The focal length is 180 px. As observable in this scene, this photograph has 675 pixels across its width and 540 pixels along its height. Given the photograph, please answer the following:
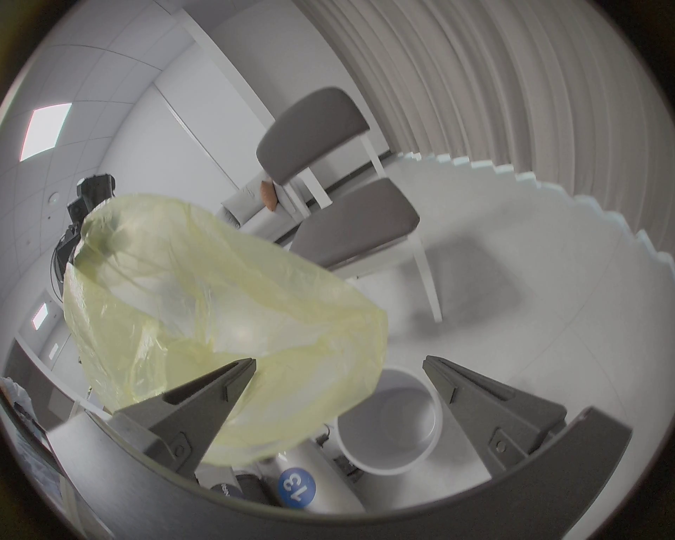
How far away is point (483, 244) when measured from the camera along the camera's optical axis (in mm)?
664

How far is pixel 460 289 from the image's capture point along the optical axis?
613 millimetres

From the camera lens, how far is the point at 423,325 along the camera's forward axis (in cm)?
61.5

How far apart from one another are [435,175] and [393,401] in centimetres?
156.1

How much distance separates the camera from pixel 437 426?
0.782ft

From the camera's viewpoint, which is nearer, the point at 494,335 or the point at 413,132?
the point at 494,335

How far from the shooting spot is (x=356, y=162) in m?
2.237

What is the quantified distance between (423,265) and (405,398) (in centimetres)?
40.6

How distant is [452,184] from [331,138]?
40.21 inches

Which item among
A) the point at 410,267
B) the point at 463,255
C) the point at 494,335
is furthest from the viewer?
the point at 410,267

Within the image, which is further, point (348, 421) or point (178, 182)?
point (178, 182)

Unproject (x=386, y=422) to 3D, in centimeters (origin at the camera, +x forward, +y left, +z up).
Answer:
(44.7, -15.1, -46.6)

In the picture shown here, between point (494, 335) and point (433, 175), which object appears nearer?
point (494, 335)

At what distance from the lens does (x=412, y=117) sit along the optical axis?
1320 mm

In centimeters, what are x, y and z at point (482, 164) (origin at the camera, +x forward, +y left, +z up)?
(103.3, -111.0, 80.5)

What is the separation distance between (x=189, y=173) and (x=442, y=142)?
304.8 centimetres

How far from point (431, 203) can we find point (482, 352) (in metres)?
0.943

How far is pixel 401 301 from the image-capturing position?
2.406ft

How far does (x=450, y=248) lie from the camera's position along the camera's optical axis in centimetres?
76.0

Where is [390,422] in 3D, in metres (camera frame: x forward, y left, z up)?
(0.442, -0.160, -0.464)

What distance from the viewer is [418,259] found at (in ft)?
1.337

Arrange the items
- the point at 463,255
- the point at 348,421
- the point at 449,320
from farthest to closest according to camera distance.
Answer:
the point at 463,255 > the point at 449,320 > the point at 348,421

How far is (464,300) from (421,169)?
4.682 feet
